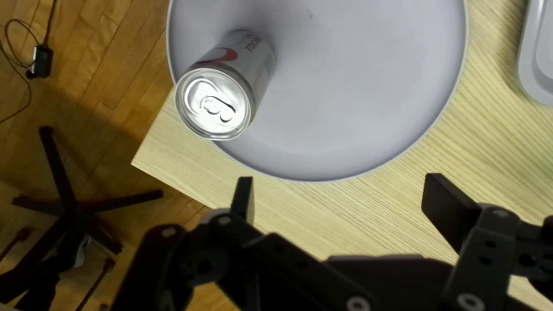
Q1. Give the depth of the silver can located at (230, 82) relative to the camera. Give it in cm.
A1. About 20.8 cm

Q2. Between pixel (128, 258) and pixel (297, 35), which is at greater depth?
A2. Pixel (128, 258)

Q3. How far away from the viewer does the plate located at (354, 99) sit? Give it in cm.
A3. About 31.2 cm

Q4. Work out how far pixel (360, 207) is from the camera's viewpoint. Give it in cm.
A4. About 38.9 cm

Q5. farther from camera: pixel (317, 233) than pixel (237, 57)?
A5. Yes

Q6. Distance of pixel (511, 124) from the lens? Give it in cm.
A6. About 31.1 cm

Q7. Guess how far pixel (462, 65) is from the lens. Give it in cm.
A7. About 27.5 cm

